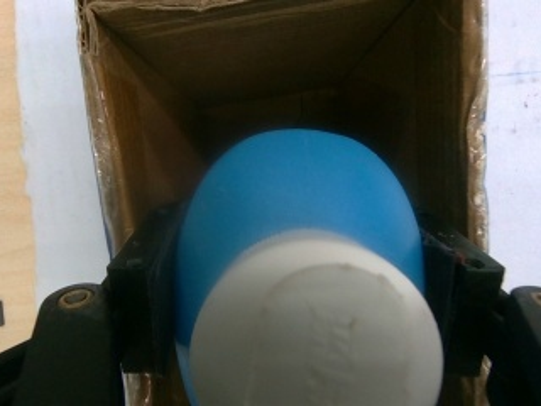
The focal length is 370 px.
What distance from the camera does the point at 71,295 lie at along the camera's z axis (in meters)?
0.067

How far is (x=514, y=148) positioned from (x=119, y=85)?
26.1cm

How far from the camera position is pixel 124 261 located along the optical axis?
7.0cm

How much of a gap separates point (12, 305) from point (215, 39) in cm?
28.1

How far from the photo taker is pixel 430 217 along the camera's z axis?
0.298 ft

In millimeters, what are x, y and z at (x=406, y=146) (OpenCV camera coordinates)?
(48, -20, 132)

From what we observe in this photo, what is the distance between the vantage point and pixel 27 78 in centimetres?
26.1

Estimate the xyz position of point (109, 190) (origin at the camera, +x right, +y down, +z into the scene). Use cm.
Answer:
(-4.2, -0.3, 9.3)

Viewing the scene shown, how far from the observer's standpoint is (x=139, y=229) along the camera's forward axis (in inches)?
3.28

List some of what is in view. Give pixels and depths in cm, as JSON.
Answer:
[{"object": "white cap", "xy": [320, 325], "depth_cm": 5.7}, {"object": "box", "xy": [146, 153], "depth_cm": 12.0}, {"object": "blue bottle", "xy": [298, 220], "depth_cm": 7.0}]

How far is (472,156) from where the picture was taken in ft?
0.312

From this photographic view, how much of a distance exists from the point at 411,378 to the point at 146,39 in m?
0.110

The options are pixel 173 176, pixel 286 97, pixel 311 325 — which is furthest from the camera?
pixel 286 97

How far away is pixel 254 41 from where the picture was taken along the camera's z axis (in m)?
0.129

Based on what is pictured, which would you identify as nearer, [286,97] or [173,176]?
[173,176]

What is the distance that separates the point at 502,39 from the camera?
0.831ft

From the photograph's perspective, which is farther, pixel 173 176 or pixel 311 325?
pixel 173 176

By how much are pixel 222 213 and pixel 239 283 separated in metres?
0.022
